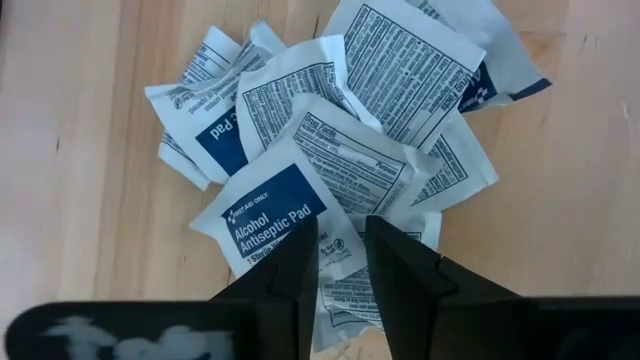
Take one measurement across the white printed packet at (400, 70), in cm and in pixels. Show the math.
Real size ≈ 4.8 cm
Edge pixels: (327, 26), (457, 105)
Size in the image = √((457 - 327)² + (105 - 26)²) = 152 px
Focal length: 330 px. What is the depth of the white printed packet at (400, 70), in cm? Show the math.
Distance = focal length × real size / size in the image = 330 × 4.8 / 152 = 10.4 cm
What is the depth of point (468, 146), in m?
0.098
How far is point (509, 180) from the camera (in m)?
0.102
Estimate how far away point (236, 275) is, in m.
0.109
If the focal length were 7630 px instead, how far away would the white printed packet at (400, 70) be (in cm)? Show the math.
Distance = focal length × real size / size in the image = 7630 × 4.8 / 152 = 240.9 cm
